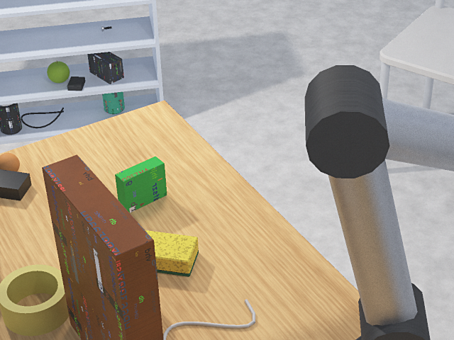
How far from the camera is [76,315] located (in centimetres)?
129.2

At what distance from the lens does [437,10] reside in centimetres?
299.9

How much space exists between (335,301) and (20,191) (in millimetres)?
594

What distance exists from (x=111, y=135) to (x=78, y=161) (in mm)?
574

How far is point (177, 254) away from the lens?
141.7cm

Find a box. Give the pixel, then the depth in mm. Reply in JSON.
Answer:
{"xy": [141, 184], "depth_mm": 1541}

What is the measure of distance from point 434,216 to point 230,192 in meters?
1.422

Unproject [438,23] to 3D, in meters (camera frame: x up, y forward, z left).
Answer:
(0.477, 2.922, -0.690)

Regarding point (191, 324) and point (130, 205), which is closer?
point (191, 324)

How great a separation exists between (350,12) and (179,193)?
2.597m

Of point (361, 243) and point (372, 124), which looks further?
point (361, 243)

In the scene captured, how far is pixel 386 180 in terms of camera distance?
1.036 meters

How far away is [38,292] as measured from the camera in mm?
1402

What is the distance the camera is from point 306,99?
1031mm

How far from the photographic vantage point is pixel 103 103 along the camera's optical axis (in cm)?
334.4

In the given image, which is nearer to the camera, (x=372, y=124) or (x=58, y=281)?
(x=372, y=124)

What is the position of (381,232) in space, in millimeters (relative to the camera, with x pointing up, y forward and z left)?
(-74, 1059, -182)

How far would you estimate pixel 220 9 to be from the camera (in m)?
4.055
